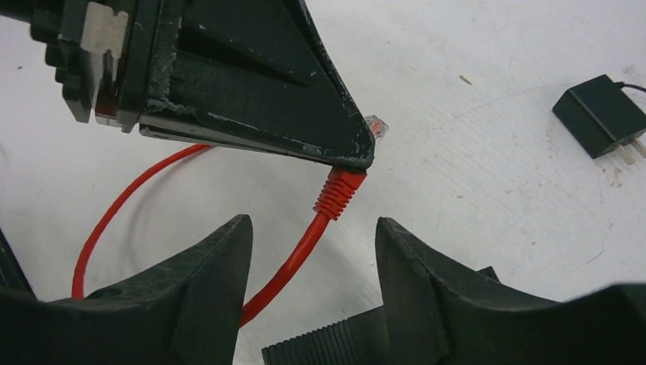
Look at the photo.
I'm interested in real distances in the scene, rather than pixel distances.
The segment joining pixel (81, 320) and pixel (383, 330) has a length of 0.188 metres.
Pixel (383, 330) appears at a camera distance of 0.209 metres.
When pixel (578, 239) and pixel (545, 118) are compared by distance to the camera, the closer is pixel (578, 239).
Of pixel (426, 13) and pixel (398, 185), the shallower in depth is pixel (398, 185).
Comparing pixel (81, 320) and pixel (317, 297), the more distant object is pixel (317, 297).
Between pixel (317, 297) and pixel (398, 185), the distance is 0.096 metres.
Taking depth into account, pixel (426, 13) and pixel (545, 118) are 0.140 metres apart.
